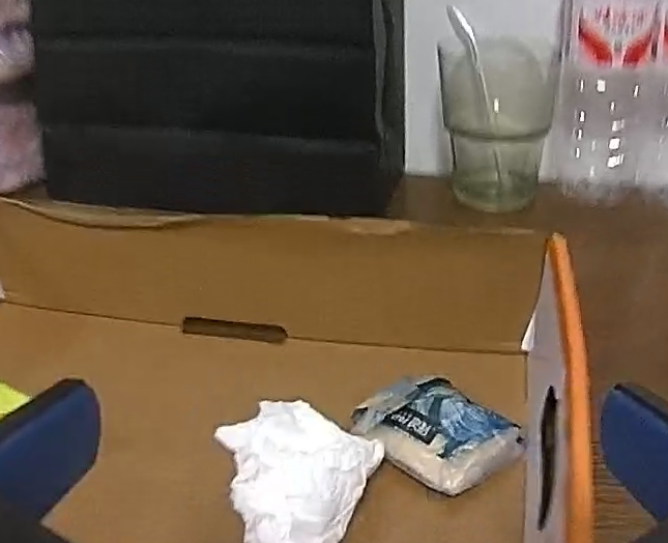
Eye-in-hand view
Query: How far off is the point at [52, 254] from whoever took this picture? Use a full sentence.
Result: The point at [52, 254] appears at a camera distance of 41.9 cm.
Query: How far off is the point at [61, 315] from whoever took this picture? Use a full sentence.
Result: The point at [61, 315] appears at a camera distance of 43.3 cm.
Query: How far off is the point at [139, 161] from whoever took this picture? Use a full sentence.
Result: The point at [139, 161] appears at a camera distance of 53.1 cm.
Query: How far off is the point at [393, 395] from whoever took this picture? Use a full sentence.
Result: The point at [393, 395] appears at a camera distance of 33.8 cm.
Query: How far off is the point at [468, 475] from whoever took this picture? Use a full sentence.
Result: The point at [468, 475] appears at a camera distance of 30.6 cm.
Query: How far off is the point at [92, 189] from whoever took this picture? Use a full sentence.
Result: The point at [92, 189] appears at a camera distance of 55.1 cm.
